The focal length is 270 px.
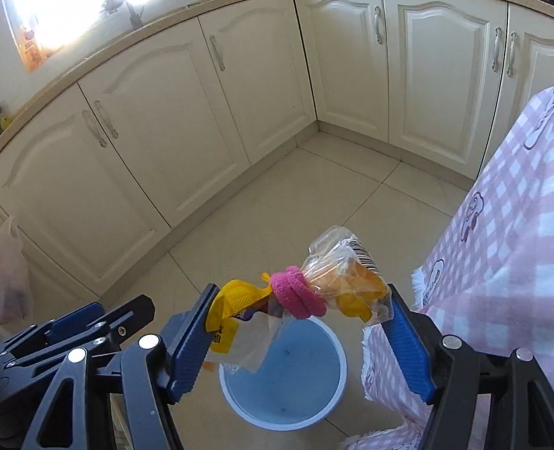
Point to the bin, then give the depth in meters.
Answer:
[229,390], 0.454 meters

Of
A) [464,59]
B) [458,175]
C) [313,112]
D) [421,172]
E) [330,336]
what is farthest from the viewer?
[313,112]

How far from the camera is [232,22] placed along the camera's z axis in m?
0.755

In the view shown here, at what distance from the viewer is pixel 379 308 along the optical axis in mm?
93

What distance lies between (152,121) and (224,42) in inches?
14.69

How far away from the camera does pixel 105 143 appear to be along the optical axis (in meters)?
0.701

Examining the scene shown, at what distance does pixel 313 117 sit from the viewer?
129.0 centimetres

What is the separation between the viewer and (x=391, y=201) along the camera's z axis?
97.0 cm

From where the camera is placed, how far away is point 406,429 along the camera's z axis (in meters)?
0.329

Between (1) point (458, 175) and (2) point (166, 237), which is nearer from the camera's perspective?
(1) point (458, 175)

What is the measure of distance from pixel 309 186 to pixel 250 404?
0.862m

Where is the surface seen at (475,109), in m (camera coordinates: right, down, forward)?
(0.633, -0.375, 0.644)

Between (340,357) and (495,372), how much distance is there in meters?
0.441

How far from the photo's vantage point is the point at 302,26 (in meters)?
0.926

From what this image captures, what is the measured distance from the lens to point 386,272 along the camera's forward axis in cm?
79.9

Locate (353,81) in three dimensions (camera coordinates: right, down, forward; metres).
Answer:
(0.305, -0.585, 0.967)

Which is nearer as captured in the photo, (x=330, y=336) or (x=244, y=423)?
(x=330, y=336)

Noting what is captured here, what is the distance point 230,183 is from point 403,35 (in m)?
0.899
